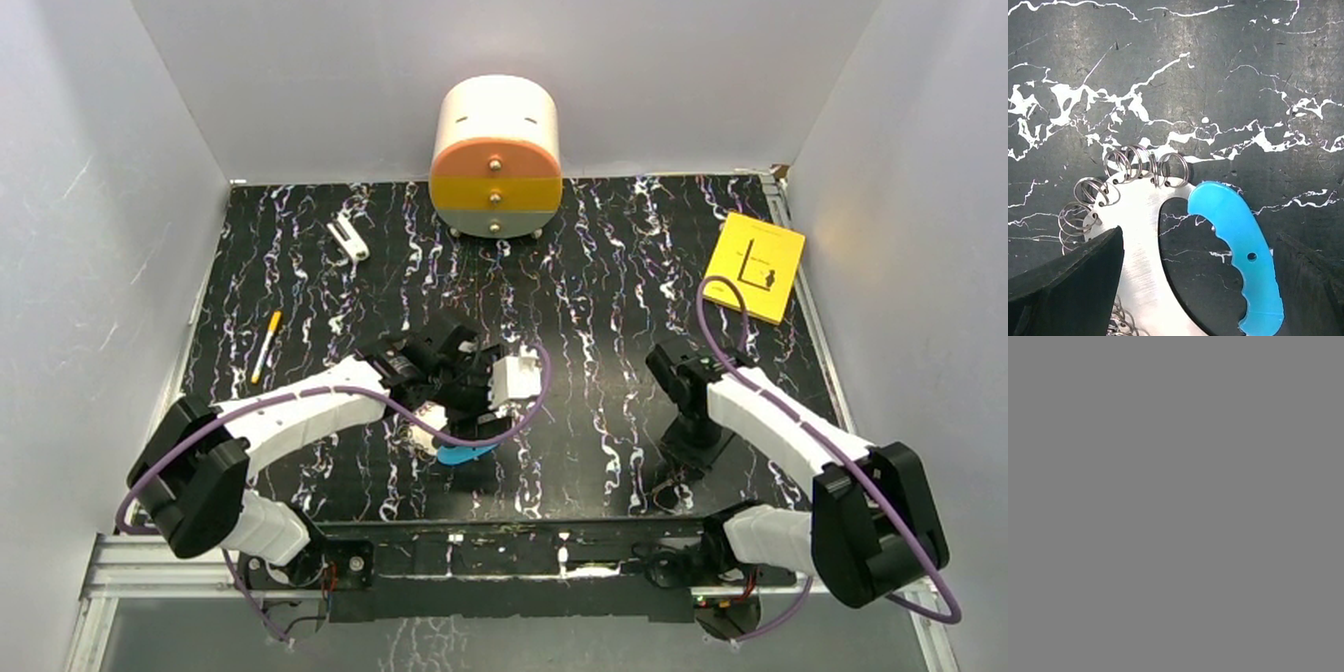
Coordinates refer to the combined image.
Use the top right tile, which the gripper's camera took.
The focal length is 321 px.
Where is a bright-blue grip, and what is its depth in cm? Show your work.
Position in the image: (1240, 253)
Endpoints: (1206, 181), (1275, 333)
Size in pixels = sqrt((1275 - 1206)^2 + (333 - 181)^2) = 167 px
Physical size: about 11.6 cm
Distance from the camera = focal length * physical size / size in pixels = 321 * 11.6 / 167 = 22.3 cm
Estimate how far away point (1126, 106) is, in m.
0.211
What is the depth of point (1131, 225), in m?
0.221
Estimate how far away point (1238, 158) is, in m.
0.208
